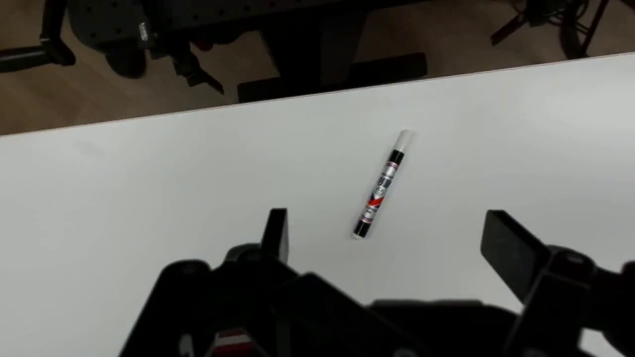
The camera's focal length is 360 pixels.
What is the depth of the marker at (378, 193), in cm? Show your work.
Physical span ≈ 14.9 cm
Opposite edges: (357, 238), (409, 130)
Span in the image = √((409 − 357)² + (238 − 130)²) = 120 px
Distance from the camera = focal length × physical span / span in the image = 360 × 14.9 / 120 = 44.7 cm
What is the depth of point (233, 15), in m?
0.426
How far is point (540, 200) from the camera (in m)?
0.463
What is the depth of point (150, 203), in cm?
46.8
